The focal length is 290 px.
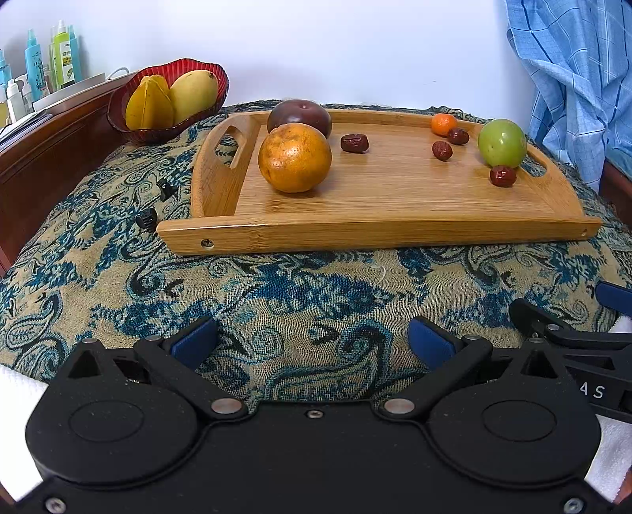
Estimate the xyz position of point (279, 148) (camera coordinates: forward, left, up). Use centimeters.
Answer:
(19.3, 2.4, 7.0)

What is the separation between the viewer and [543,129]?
545mm

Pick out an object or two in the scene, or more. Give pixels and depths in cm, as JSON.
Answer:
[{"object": "wooden tray", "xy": [379, 233], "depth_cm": 17.7}, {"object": "red bowl", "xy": [166, 131], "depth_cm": 36.7}]

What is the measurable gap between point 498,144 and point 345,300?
24.3 centimetres

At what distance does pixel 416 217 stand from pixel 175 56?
678 millimetres

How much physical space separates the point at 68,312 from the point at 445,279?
10.00 inches

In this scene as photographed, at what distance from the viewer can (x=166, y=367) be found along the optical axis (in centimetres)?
7.2

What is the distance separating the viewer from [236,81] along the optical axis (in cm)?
58.0

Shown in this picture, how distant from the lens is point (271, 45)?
53.3cm

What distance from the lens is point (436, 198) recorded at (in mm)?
224

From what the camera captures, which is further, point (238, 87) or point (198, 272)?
point (238, 87)

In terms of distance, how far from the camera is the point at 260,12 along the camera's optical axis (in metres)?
0.480

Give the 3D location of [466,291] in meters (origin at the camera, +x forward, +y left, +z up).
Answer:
(0.162, -0.093, -0.026)

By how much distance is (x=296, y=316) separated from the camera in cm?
15.1

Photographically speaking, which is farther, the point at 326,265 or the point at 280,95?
the point at 280,95

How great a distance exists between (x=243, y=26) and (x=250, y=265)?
0.607m

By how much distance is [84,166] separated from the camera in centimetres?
37.1

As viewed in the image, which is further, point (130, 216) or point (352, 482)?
point (130, 216)
